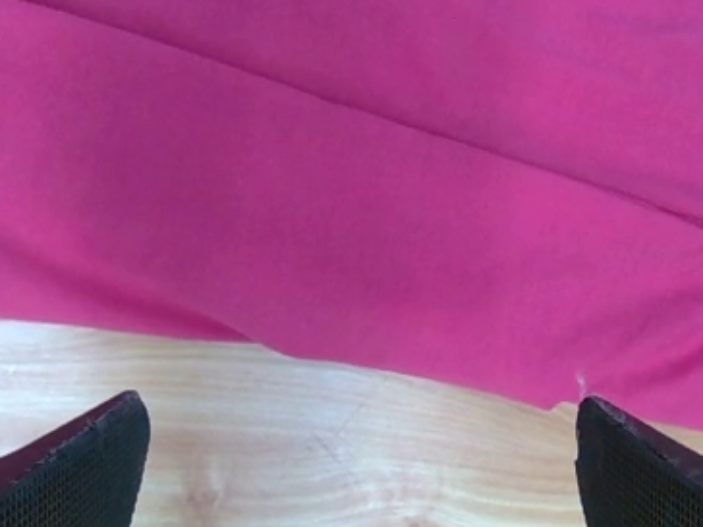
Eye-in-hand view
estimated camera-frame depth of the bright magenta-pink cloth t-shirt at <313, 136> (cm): 27.3
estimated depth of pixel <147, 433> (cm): 15.1
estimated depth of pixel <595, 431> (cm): 13.2
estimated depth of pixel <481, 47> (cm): 28.8
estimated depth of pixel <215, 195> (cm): 26.7
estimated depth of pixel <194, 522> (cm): 28.9
